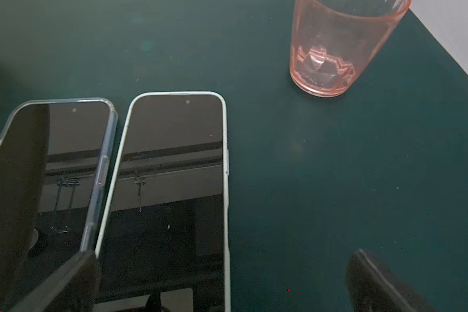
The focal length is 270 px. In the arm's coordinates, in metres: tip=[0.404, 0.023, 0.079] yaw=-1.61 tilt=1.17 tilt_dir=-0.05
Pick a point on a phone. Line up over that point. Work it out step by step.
Phone: at (163, 299)
Spot straight below the gripper: (214, 301)
Offset right in the picture: about -0.027 m
Offset up in the picture: about 0.001 m
Picture right, in the arm's axes = (cos(yaw), sin(yaw)) = (cos(-1.61), sin(-1.61)) = (-0.039, -0.999)
Picture up, in the arm's axes = (-sin(yaw), cos(yaw)) = (0.999, -0.039)
Move = offset right * picture right + offset up * picture up = -0.027 * (-0.039, -0.999) + 0.001 * (0.999, -0.039) = (0.002, 0.027) m
Target = tip + move = (0.404, 0.023) + (0.002, 0.027) = (0.406, 0.050) m
Length of the move = sqrt(0.002^2 + 0.027^2) = 0.027 m
Lined up before the move (within 0.02 m)? 0.027 >= 0.02, so no
